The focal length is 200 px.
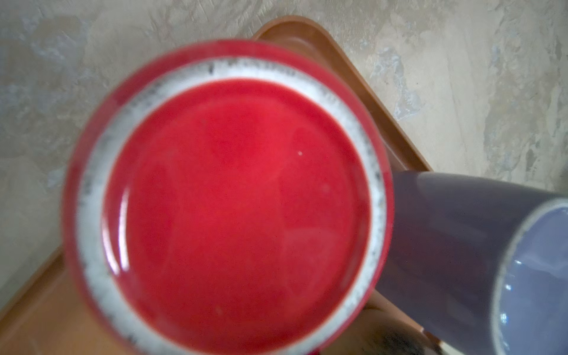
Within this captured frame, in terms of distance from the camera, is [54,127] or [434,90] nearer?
[54,127]

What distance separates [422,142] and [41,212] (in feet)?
0.893

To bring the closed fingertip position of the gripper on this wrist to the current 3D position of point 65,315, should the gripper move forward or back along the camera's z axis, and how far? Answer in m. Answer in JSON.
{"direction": "forward", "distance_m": 0.020}

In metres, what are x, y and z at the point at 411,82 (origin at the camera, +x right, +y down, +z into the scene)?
(0.118, -0.070, 0.167)

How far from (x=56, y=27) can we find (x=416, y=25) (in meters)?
0.248

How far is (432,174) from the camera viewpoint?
4.67 inches

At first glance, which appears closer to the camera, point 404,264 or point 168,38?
point 404,264

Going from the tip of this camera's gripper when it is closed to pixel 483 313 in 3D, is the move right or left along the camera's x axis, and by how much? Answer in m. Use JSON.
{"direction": "right", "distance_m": 0.078}

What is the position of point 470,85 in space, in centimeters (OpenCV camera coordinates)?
(18.3, -7.4, 18.3)

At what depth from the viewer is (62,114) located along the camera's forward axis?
0.111m

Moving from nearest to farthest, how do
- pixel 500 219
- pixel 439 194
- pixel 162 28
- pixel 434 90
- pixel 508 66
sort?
pixel 500 219
pixel 439 194
pixel 162 28
pixel 434 90
pixel 508 66

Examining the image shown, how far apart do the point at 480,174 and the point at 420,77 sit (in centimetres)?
11.2

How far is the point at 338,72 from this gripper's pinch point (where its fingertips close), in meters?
0.137

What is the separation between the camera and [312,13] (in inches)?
5.62

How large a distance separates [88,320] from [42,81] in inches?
5.11

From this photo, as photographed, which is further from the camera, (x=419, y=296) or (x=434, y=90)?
(x=434, y=90)

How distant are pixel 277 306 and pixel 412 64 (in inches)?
7.93

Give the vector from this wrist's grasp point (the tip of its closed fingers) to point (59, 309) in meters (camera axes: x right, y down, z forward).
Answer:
(-0.120, 0.023, 0.019)

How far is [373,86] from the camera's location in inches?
6.23

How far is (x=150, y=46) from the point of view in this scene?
4.71 inches

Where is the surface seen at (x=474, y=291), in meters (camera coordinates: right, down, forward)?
(0.075, 0.042, 0.074)

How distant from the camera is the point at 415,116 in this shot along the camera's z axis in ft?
0.558

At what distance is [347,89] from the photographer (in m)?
0.148

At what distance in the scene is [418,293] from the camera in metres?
0.094

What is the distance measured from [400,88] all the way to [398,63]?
19mm

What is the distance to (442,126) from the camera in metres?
0.178

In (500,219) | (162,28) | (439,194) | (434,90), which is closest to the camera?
(500,219)
